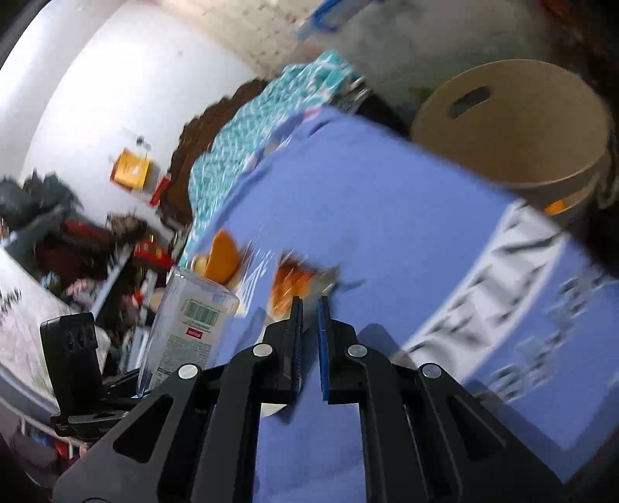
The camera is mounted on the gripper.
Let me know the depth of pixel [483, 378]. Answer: Roughly 69 mm
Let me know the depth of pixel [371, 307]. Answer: Roughly 136 mm
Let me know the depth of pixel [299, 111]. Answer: Roughly 488 mm
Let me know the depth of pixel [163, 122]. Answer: Roughly 1856 mm
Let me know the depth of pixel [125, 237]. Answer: Roughly 1842 mm
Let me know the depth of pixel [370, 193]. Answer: Roughly 187 mm
